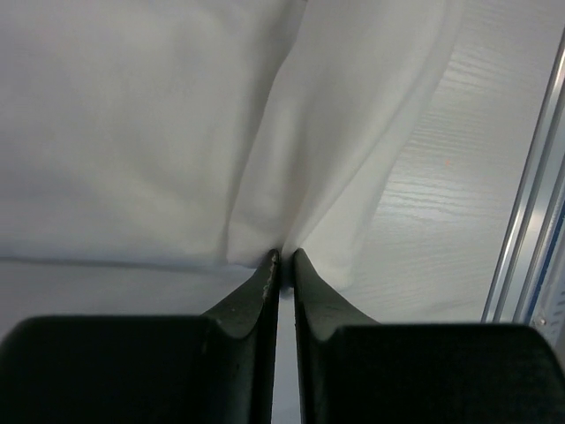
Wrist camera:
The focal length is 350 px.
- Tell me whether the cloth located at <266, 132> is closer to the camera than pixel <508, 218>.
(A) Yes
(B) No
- (A)
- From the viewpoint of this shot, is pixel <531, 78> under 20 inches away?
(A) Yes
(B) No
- (A)
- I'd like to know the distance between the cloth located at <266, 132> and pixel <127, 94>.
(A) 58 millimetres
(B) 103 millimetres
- (A)
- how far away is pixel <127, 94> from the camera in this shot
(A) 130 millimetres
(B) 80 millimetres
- (A)
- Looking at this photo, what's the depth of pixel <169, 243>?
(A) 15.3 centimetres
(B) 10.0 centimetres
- (A)
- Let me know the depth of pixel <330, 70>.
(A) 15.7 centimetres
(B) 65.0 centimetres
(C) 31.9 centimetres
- (A)
